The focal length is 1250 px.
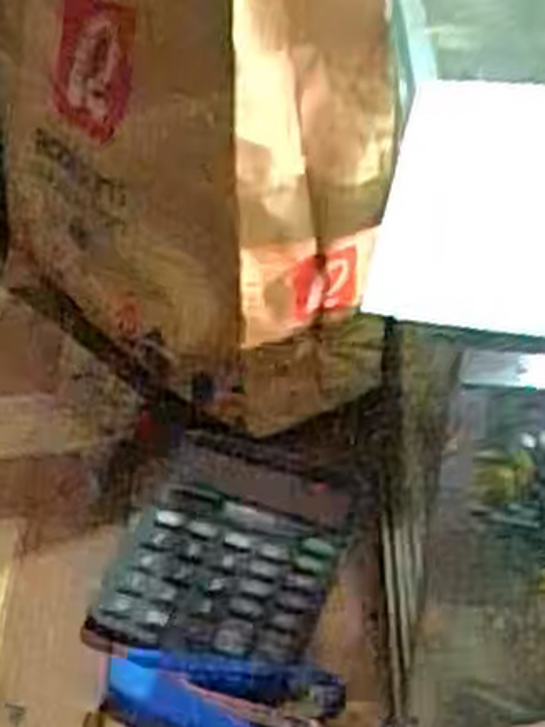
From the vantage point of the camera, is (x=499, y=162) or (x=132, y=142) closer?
(x=499, y=162)

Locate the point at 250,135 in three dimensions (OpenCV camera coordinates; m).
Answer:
(-0.013, -0.127, 0.716)

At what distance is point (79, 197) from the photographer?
34.37 inches

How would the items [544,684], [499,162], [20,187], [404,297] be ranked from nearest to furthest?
[544,684]
[499,162]
[404,297]
[20,187]

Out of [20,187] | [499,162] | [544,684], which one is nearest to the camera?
[544,684]

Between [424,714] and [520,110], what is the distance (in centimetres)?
31.1

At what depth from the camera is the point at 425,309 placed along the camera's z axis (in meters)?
0.808

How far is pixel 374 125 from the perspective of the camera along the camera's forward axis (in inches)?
29.87

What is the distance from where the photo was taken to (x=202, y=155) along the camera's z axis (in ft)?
2.454

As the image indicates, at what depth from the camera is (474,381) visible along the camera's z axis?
0.462 m

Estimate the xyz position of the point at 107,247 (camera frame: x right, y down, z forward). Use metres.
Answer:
(-0.112, -0.078, 0.850)

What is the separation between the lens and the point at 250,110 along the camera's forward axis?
70.7cm

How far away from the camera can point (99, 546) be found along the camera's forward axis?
73.8cm

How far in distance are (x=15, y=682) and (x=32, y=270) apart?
0.375 meters

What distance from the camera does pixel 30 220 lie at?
927mm

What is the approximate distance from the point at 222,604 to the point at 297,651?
51mm

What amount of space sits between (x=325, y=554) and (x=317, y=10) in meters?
0.319

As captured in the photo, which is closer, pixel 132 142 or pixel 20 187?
pixel 132 142

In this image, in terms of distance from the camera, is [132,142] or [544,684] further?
[132,142]

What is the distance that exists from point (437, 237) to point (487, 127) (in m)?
0.097

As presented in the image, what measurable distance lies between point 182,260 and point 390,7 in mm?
197

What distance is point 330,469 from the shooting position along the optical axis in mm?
754

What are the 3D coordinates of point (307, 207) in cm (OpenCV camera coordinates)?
(2.0, -9.2, 75.5)
